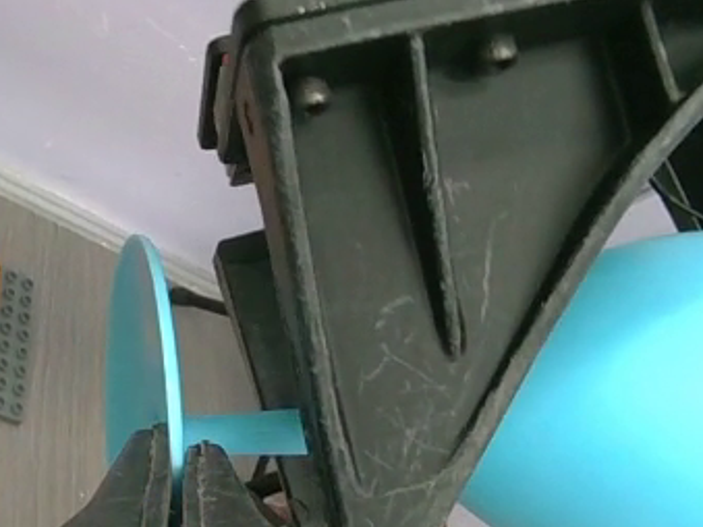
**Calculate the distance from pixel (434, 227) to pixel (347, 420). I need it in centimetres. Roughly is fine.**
3 centimetres

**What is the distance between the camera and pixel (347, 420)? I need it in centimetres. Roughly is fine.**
It's about 14 centimetres away.

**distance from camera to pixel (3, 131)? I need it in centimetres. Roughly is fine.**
About 77 centimetres.

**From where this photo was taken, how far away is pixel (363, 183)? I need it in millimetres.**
It's 146 millimetres away.

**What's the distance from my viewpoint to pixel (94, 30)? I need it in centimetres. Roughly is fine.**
70 centimetres from the camera.

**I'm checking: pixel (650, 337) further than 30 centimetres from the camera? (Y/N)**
N

